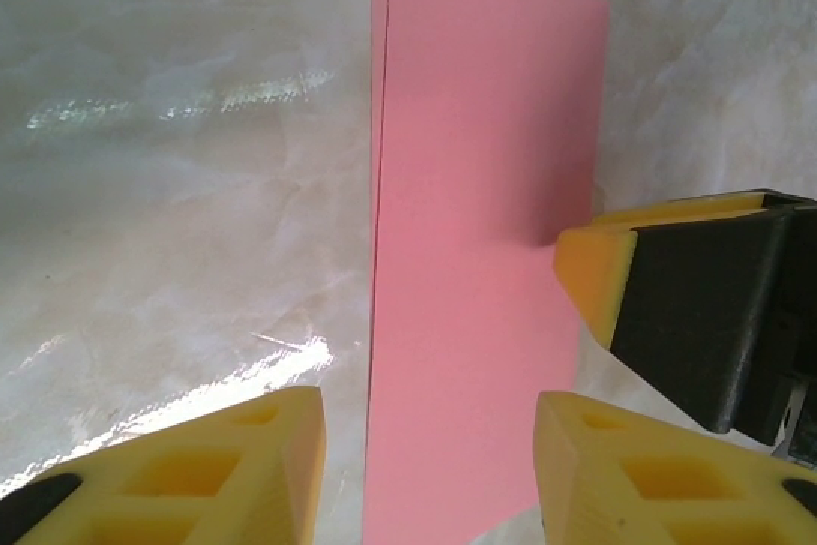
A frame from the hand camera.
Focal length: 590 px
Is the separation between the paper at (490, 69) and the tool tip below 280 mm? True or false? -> True
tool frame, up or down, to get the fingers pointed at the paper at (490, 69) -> Up
